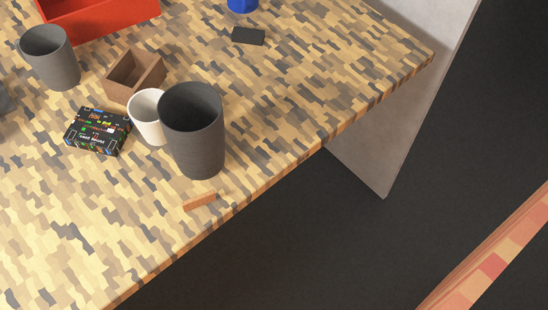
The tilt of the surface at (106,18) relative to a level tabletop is 90°.
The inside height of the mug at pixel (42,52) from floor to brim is 3.7 inches.
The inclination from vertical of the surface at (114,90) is 0°.
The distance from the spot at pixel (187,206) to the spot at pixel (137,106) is 7.5 inches.
